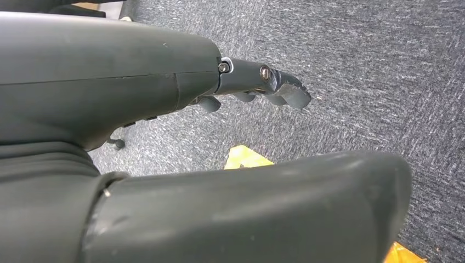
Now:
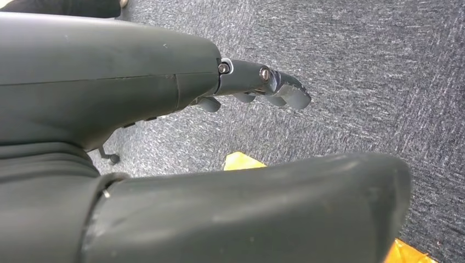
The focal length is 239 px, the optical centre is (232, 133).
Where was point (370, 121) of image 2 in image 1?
[378, 123]
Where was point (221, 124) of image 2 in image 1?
[227, 116]
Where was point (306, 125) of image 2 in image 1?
[312, 123]
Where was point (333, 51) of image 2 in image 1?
[345, 48]
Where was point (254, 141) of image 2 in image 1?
[259, 135]
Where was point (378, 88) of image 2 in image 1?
[389, 89]
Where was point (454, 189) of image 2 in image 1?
[459, 198]
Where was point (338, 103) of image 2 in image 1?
[347, 103]
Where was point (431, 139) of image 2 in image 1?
[440, 145]
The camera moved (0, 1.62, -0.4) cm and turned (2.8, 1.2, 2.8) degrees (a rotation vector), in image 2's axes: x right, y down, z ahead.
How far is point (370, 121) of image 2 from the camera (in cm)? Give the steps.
In image 1: (378, 123)
Lens distortion: small
Without the rotation = (378, 123) rotated by (-2.8, -1.2, -2.8) degrees = (371, 128)
Shift in y = 128 - 121 = 7 px, too small to triangulate
Depth by eye ~ 62.0 cm
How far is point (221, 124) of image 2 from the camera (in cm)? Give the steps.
In image 1: (227, 116)
Lens distortion: small
Without the rotation = (227, 116) rotated by (-2.8, -1.2, -2.8) degrees = (221, 128)
Shift in y = 128 - 124 = 4 px, too small to triangulate
Depth by eye ~ 93.6 cm
